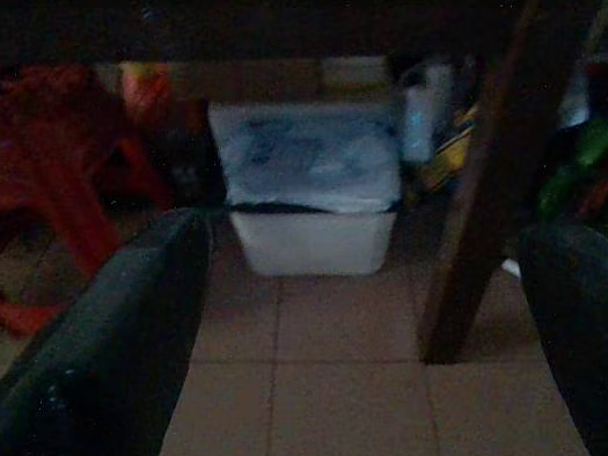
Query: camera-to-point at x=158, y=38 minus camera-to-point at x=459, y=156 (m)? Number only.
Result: -0.467
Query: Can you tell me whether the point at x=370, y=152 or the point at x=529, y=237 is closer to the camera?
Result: point at x=529, y=237
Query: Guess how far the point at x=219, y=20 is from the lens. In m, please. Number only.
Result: 0.385
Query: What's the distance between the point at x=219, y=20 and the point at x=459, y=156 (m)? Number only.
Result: 0.604
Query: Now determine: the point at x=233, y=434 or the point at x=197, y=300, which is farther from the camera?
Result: point at x=233, y=434
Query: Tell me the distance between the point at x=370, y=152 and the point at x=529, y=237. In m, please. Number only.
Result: 0.774
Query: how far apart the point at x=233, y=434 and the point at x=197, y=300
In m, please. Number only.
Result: 0.801
